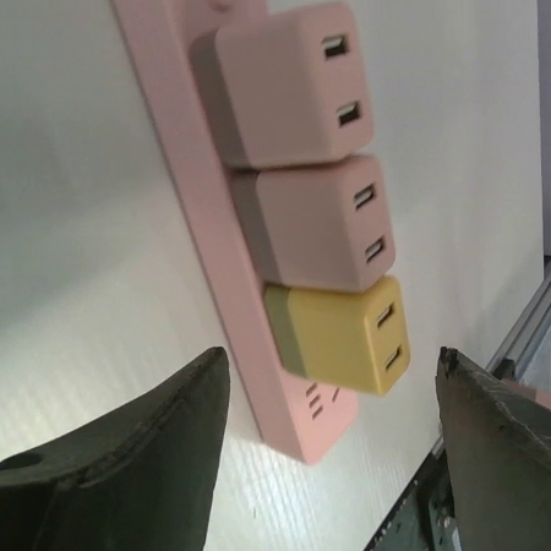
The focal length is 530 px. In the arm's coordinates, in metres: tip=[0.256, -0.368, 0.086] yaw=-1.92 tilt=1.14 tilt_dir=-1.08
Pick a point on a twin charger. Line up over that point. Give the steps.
Twin charger: pixel (279, 64)
Where the gripper would land: (161, 329)
Offset right in the image ≈ -0.005 m, after correcting for the viewing angle (in raw pixels, the point is right of the landing spot)
Offset up in the image ≈ 0.081 m
Image right, in the arm's axes = (cos(yaw), sin(yaw)) = (cos(-1.92), sin(-1.92)) = (-0.342, -0.940)
Image up, in the arm's axes = (-sin(yaw), cos(yaw)) = (0.940, -0.342)
Move = offset right · image right + offset up · image up = -0.005 · (-0.342, -0.940) + 0.081 · (0.940, -0.342) = (0.078, -0.023) m
New position = tip + move = (0.256, -0.368) + (0.078, -0.023) = (0.334, -0.391) m
Distance to move = √(0.078² + (-0.023)²) = 0.081 m
Lined up before moving (within 0.02 m)? 0.081 ≥ 0.02, so no
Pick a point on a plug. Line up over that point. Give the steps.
Plug: pixel (341, 331)
Where the gripper would land: (161, 329)
Offset right in the image ≈ 0.026 m
Offset up in the image ≈ 0.002 m
Image right, in the arm's axes = (cos(yaw), sin(yaw)) = (cos(-1.92), sin(-1.92)) = (-0.342, -0.940)
Image up, in the arm's axes = (-sin(yaw), cos(yaw)) = (0.940, -0.342)
Move = offset right · image right + offset up · image up = 0.026 · (-0.342, -0.940) + 0.002 · (0.940, -0.342) = (-0.007, -0.025) m
New position = tip + move = (0.256, -0.368) + (-0.007, -0.025) = (0.249, -0.393) m
Distance to move = √((-0.007)² + (-0.025)²) = 0.026 m
Lined up before moving (within 0.02 m)? 0.026 ≥ 0.02, so no
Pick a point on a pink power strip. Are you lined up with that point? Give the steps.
Pink power strip: pixel (304, 413)
Where the gripper would land: (161, 329)
Offset right in the image ≈ 0.050 m
Offset up in the image ≈ -0.043 m
Image right, in the arm's axes = (cos(yaw), sin(yaw)) = (cos(-1.92), sin(-1.92)) = (-0.342, -0.940)
Image up, in the arm's axes = (-sin(yaw), cos(yaw)) = (0.940, -0.342)
Move = offset right · image right + offset up · image up = 0.050 · (-0.342, -0.940) + (-0.043) · (0.940, -0.342) = (-0.058, -0.032) m
New position = tip + move = (0.256, -0.368) + (-0.058, -0.032) = (0.198, -0.400) m
Distance to move = √((-0.058)² + (-0.032)²) = 0.066 m
Lined up (within 0.02 m)? 0.066 ≥ 0.02, so no
